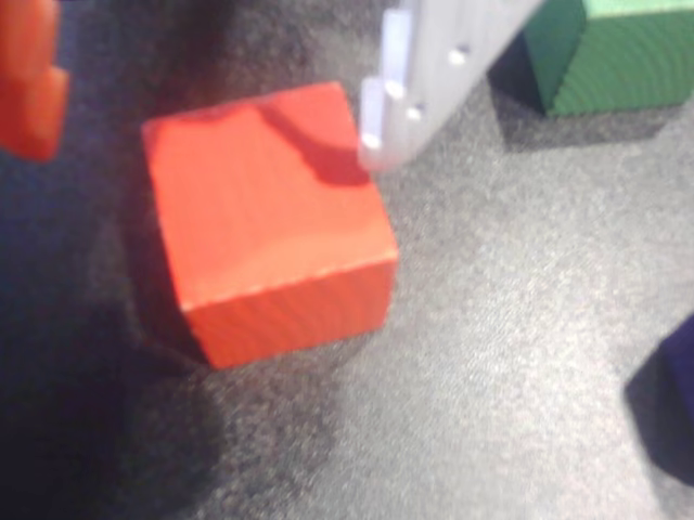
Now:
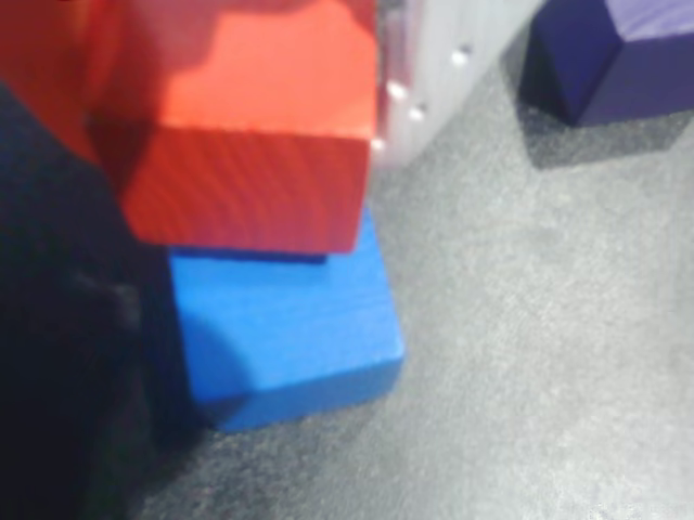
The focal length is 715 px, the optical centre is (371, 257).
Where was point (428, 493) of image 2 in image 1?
out of view
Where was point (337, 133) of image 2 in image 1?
moved
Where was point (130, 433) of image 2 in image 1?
out of view
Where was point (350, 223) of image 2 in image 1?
moved
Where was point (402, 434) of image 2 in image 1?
out of view
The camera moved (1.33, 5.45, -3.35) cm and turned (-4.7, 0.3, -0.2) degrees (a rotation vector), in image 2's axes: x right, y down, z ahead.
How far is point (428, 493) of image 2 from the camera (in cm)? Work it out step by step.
Same point in image 1: out of view, so can't triangulate
Depth ≈ 12.7 cm
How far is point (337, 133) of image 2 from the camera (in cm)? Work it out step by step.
Same point in image 1: it moved, so can't triangulate
Depth ≈ 7.9 cm
